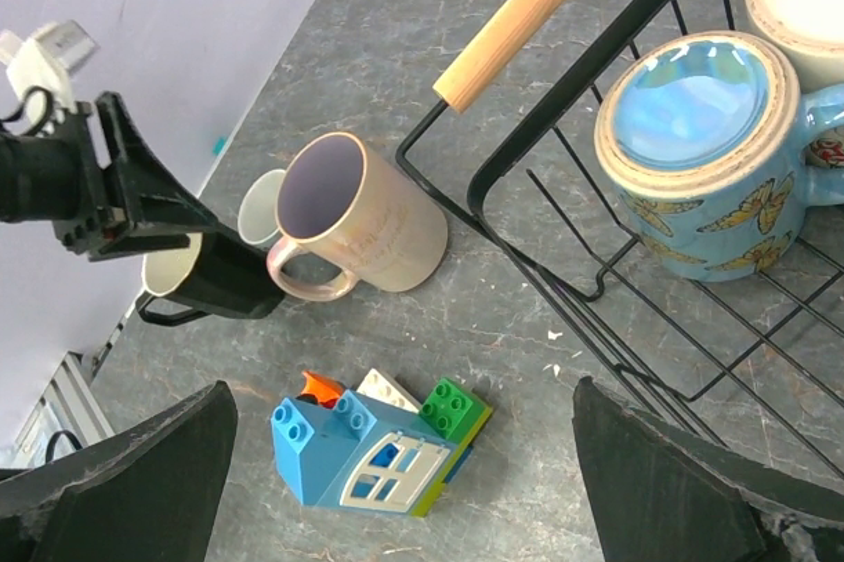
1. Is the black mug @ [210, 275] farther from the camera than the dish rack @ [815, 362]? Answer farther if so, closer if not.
Farther.
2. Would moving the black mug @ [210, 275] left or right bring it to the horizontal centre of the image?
Right.
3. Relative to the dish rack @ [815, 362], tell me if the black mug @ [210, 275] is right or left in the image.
Left.
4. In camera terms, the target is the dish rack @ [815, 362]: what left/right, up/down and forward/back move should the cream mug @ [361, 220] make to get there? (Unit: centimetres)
25.2 centimetres right, 9.2 centimetres down, 8.7 centimetres back.
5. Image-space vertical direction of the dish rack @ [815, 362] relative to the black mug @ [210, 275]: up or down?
Down.
